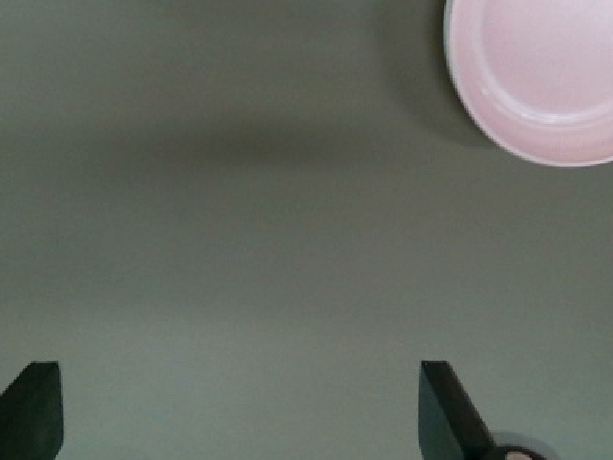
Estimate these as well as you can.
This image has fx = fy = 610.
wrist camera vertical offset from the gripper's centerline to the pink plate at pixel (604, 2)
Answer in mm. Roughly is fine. The pink plate at pixel (604, 2) is 133 millimetres up.
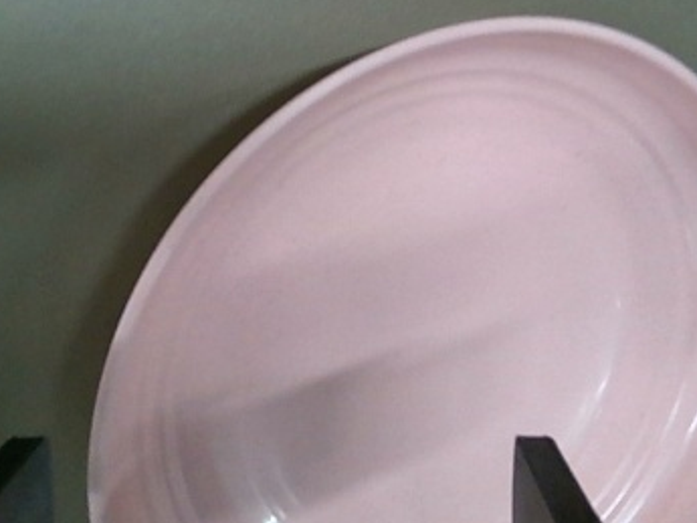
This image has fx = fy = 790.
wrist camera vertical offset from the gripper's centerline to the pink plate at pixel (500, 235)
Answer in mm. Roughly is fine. The pink plate at pixel (500, 235) is 37 millimetres up.
